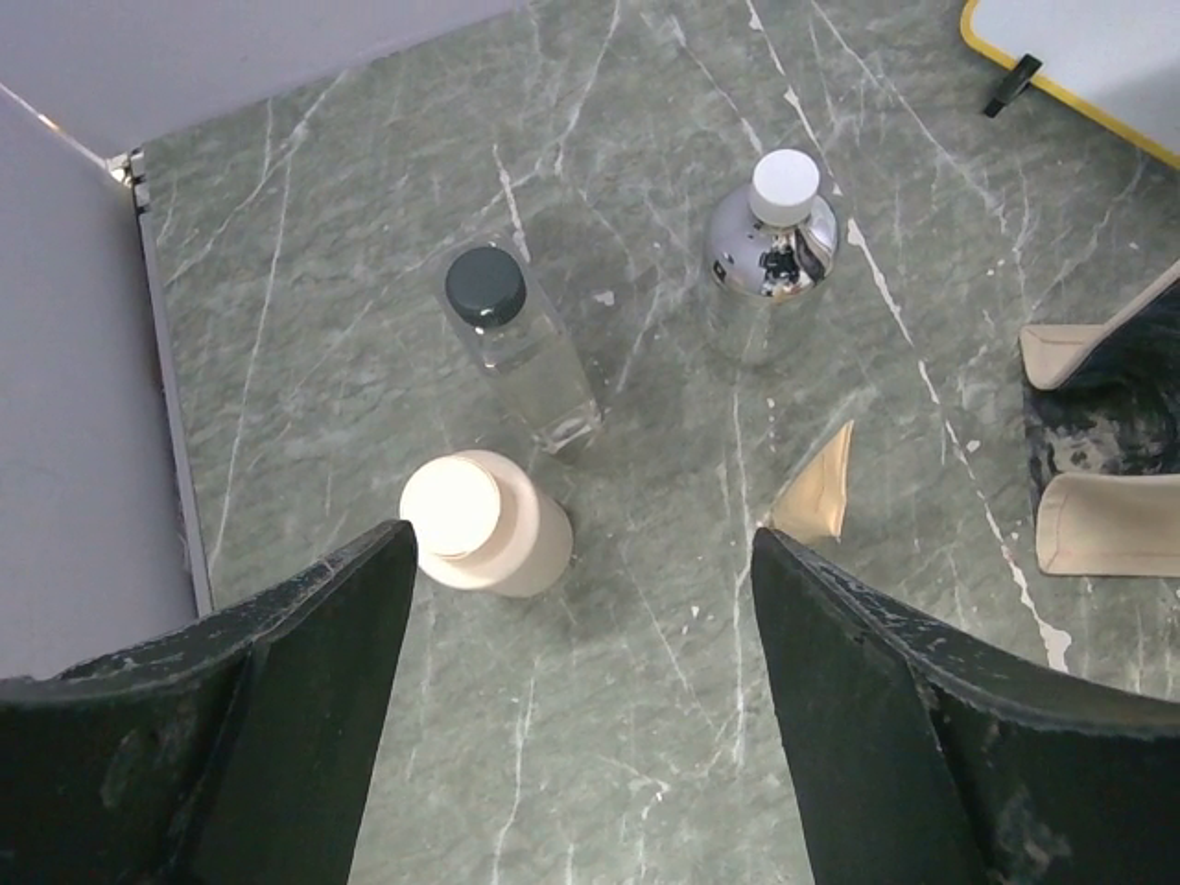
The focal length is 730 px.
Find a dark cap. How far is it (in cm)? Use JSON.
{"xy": [485, 281], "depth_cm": 32.3}
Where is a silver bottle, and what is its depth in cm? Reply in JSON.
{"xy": [771, 238], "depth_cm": 36.3}
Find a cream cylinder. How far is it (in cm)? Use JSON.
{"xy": [493, 535], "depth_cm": 32.6}
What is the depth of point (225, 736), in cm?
7.7
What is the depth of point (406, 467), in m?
0.50
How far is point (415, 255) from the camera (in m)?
0.54
